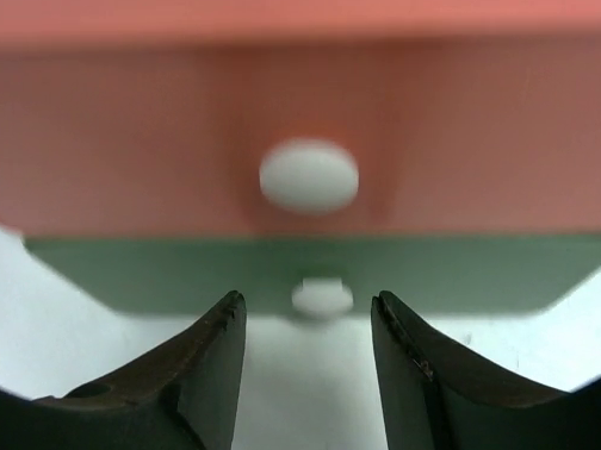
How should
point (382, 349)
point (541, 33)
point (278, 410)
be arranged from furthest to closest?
point (278, 410) → point (382, 349) → point (541, 33)

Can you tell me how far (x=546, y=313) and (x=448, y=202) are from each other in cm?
11.2

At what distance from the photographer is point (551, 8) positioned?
0.244 ft

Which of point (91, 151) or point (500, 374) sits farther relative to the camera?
point (91, 151)

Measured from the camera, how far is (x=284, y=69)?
0.08 meters

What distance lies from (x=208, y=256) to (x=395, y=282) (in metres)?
0.06

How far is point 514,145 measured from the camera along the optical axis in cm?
10.0

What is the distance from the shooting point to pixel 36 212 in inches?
5.10

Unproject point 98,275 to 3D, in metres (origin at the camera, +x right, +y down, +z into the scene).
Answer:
(-0.071, 0.018, 0.166)

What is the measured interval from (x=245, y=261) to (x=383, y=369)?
53 millimetres

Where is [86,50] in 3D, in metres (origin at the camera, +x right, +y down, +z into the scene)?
(-0.037, -0.030, 0.081)

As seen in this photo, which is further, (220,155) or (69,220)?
(69,220)

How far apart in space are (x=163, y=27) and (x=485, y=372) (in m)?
0.08

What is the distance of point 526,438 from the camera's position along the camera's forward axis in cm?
4.7

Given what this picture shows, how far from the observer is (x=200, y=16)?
0.08 meters

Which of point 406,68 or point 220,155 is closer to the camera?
point 406,68

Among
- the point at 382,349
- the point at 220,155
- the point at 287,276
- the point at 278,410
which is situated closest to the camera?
the point at 220,155

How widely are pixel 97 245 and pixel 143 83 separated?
7.6cm

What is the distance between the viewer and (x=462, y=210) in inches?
4.75

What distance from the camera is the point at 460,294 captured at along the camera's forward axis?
0.17 metres

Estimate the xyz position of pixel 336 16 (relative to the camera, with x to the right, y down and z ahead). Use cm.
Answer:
(0.6, -3.5, 7.8)

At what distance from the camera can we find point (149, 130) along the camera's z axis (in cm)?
9.6

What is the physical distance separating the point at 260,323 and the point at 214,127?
12.3 cm
